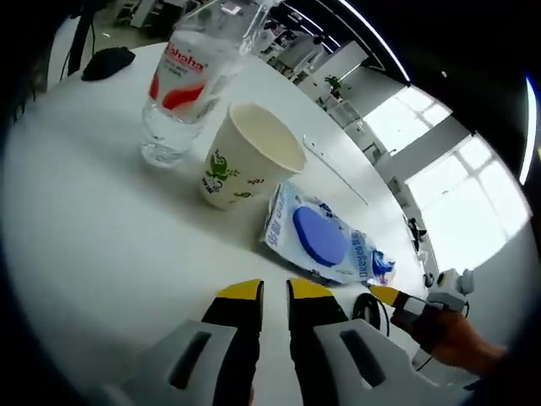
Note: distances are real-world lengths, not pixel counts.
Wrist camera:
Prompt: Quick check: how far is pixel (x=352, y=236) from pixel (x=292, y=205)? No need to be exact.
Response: 0.14m

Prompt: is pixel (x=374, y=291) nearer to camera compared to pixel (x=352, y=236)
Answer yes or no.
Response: Yes

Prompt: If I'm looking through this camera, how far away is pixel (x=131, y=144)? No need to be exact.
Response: 0.12m

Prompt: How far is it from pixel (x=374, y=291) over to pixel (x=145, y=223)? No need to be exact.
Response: 0.29m

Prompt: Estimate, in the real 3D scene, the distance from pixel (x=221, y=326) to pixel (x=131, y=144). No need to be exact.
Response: 0.17m

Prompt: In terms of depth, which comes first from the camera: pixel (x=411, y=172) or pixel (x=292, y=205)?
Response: Pixel (x=292, y=205)

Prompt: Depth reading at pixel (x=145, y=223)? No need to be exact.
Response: 0.11m

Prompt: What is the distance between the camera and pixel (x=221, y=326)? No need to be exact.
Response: 0.06m

